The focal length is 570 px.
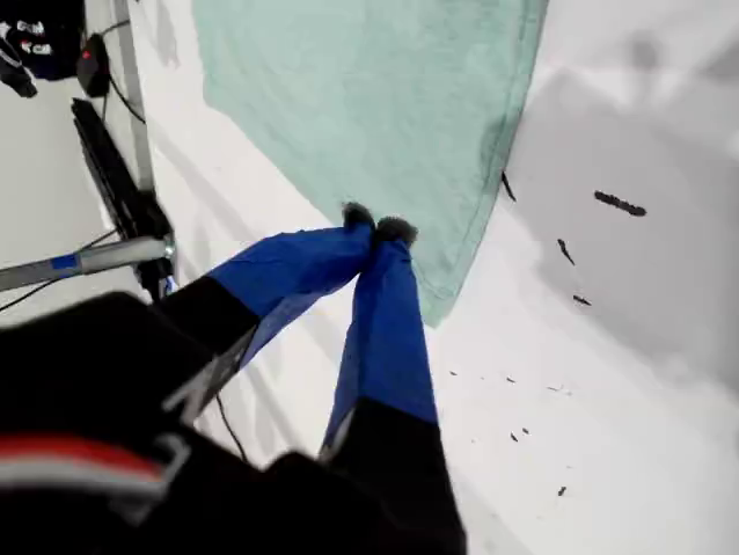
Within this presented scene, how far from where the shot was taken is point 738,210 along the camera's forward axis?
0.12m

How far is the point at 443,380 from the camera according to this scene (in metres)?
0.23

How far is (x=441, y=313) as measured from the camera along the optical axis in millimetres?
218

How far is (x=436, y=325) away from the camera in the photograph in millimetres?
223
